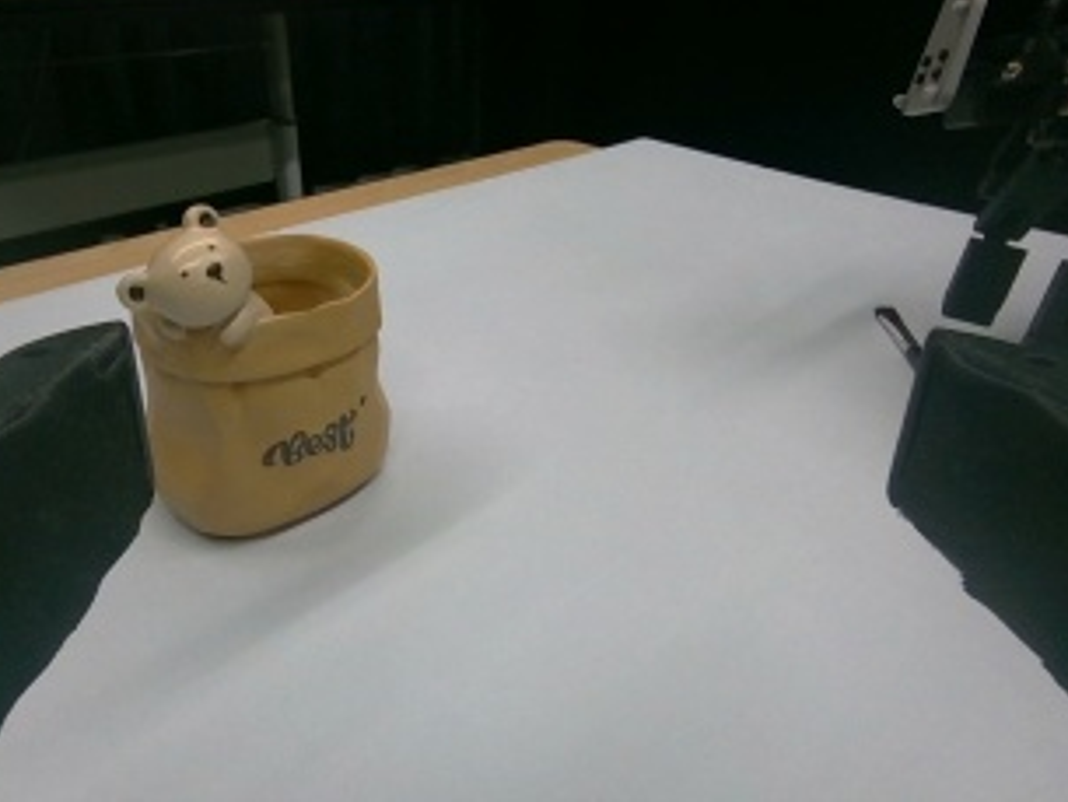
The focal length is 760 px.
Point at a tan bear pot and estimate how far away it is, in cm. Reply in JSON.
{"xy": [267, 411], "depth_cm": 23.0}
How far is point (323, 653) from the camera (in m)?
0.214
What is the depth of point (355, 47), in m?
2.405
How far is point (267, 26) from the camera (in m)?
1.752
